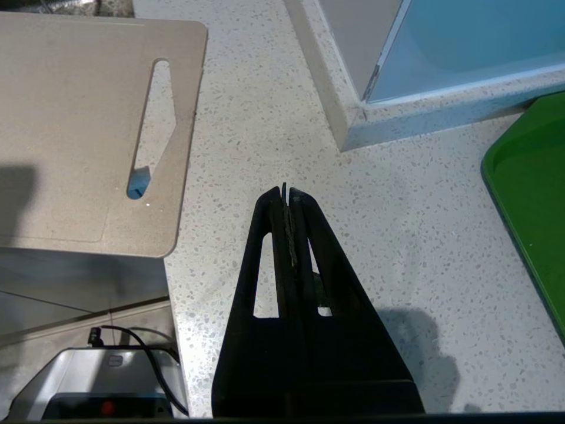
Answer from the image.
| the spot at pixel (516, 50) depth from viewpoint | 0.279 meters |
| sensor-to-spot at pixel (270, 176) distance | 0.317 meters |
| camera range to the spot at pixel (63, 98) | 0.337 meters |
| line length the spot at pixel (516, 50) to the spot at pixel (44, 224) | 0.381 meters |
| the spot at pixel (412, 145) depth estimate | 0.335 meters |
